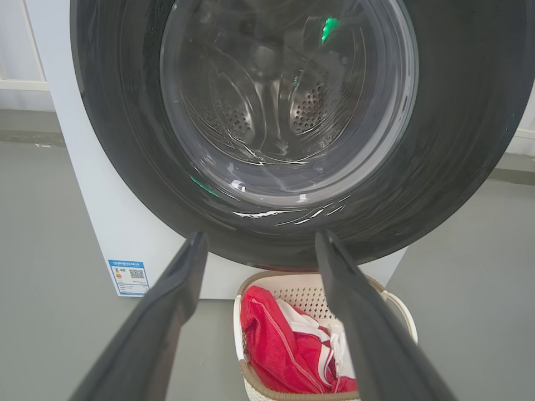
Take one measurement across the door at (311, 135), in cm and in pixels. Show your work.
Real size ≈ 49.7 cm
Endpoints: (96, 135), (513, 135)
Size in pixels = 513 - 96 = 417 px
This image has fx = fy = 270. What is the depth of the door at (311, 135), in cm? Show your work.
Depth = focal length × real size / size in pixels = 270 × 49.7 / 417 = 32.2 cm
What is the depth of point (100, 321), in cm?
59.1
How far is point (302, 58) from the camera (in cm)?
38.0
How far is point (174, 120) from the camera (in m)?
0.400
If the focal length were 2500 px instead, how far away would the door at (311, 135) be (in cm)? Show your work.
Depth = focal length × real size / size in pixels = 2500 × 49.7 / 417 = 298.0 cm
